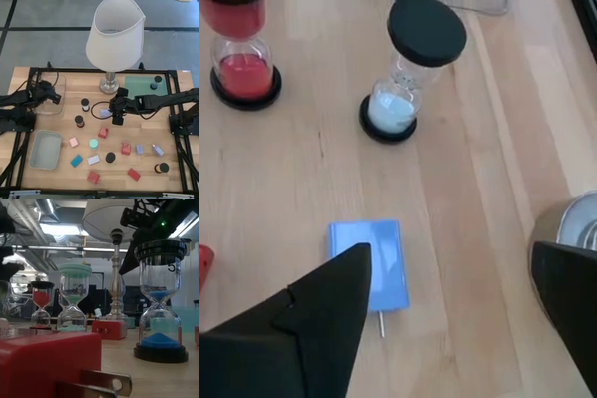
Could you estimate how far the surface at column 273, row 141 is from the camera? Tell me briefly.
Looks like 25.9 cm.

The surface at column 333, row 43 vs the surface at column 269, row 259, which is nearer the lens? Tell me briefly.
The surface at column 269, row 259, it seems.

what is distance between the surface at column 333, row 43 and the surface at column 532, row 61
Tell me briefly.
Around 20.6 cm.

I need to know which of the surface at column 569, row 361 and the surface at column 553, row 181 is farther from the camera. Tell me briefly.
Probably the surface at column 553, row 181.

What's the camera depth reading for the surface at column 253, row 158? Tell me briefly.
About 25.1 cm from the camera.

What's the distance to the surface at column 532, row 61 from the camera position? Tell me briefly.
Roughly 36.7 cm.

